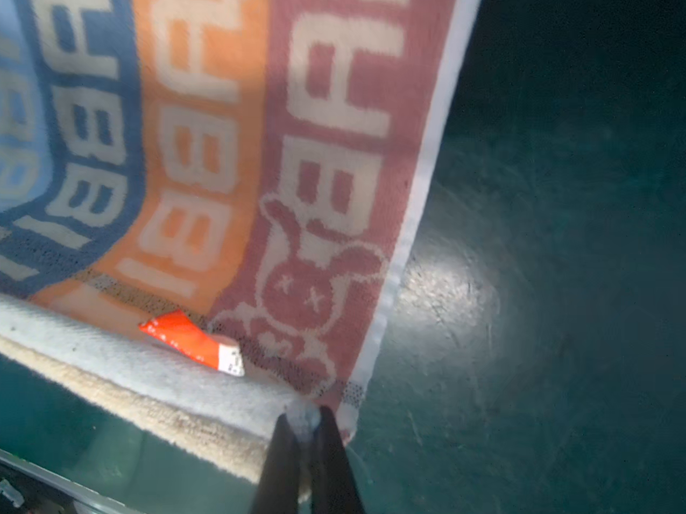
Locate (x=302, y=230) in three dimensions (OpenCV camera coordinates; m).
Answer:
(-0.018, -0.011, 0.152)

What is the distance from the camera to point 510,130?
5.22 inches

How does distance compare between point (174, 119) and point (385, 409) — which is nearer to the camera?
point (174, 119)

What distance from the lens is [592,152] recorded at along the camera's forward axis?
0.131 metres

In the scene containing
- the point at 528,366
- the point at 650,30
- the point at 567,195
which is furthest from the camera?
the point at 528,366

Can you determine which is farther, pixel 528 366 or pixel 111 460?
pixel 111 460

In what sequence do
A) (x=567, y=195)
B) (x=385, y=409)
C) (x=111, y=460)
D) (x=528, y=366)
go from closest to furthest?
1. (x=567, y=195)
2. (x=528, y=366)
3. (x=385, y=409)
4. (x=111, y=460)

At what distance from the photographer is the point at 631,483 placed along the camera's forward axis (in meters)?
0.184

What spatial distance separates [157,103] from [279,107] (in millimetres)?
57

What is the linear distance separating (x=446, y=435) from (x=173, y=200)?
174 mm

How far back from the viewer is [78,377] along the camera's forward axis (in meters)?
0.108

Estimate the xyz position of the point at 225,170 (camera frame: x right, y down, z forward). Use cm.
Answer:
(-5.1, -3.5, 14.9)

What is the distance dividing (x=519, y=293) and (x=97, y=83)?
201mm

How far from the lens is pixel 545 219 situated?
0.143 m

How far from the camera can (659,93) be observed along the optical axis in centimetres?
12.0

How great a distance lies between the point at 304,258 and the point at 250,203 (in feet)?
0.105

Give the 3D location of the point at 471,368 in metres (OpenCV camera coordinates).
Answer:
(0.057, 0.046, 0.178)

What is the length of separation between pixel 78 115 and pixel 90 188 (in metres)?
0.033

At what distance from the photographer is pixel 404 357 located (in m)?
0.184

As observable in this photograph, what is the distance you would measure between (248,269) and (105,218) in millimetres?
78

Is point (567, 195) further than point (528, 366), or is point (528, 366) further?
point (528, 366)

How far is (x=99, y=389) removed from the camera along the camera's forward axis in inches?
4.19

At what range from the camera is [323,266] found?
0.155 m
